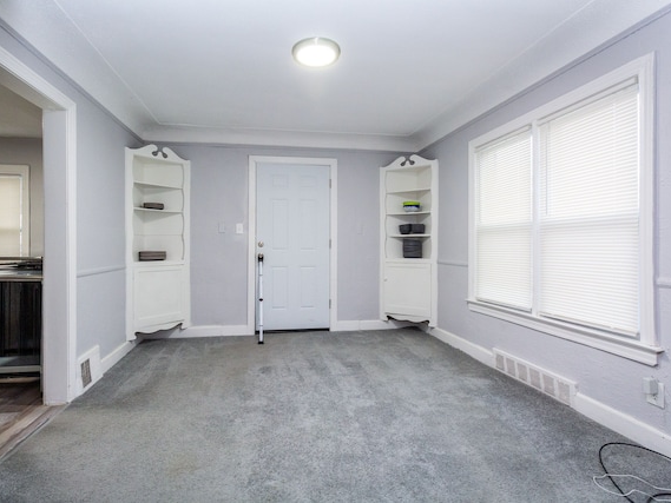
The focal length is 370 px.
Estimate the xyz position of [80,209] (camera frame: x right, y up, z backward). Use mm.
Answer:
(-1841, 307, -2603)

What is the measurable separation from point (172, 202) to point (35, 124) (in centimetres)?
160

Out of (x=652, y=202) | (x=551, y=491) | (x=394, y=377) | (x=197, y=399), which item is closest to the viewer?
(x=551, y=491)

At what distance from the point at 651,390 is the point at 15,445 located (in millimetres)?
3300

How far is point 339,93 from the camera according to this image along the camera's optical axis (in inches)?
124

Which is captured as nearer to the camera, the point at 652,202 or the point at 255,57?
the point at 652,202

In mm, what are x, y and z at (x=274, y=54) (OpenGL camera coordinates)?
(-417, 1328, -2488)

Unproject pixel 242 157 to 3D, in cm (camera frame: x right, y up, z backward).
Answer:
(-107, 108, -421)

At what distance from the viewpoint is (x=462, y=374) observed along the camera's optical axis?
3030 mm

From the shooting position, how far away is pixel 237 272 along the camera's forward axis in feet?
13.8

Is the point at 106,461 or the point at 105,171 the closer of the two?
the point at 106,461

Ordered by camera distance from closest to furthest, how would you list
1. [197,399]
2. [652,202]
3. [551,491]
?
[551,491], [652,202], [197,399]

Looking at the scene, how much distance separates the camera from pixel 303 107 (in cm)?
343

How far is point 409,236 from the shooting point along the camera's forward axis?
4299 mm

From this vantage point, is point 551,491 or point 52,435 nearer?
point 551,491

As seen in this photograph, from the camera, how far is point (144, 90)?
2999 millimetres

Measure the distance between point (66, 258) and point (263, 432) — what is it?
1.74m

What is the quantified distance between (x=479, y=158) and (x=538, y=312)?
1.49 meters

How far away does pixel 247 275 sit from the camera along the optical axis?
4.23 metres

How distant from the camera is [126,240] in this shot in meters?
3.47

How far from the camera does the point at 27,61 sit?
2.04 metres

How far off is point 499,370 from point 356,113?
8.62ft

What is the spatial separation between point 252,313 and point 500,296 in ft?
8.50
